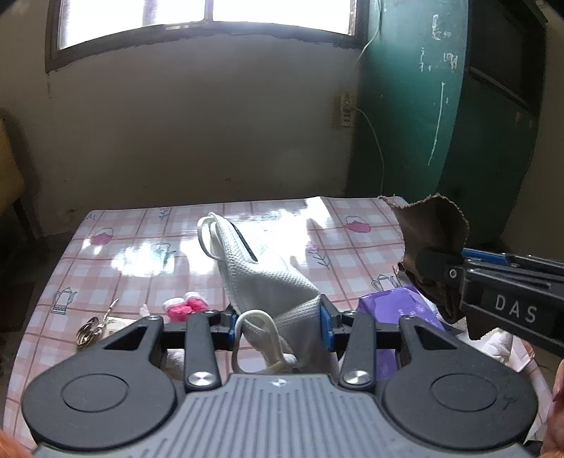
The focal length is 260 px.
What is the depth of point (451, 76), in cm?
53.8
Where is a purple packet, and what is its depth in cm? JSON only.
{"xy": [386, 305], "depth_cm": 28.6}
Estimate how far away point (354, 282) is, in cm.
41.6
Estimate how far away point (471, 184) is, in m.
0.753
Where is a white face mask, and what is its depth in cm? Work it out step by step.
Pixel: (259, 280)
Edges: (231, 304), (312, 283)
Apparent size = √((312 − 231)² + (304 − 283)²) = 84 px
True size ≈ 3.9 cm
Distance = focal length × true size ÷ apparent size = 260 × 3.9 ÷ 84 = 12.1 cm
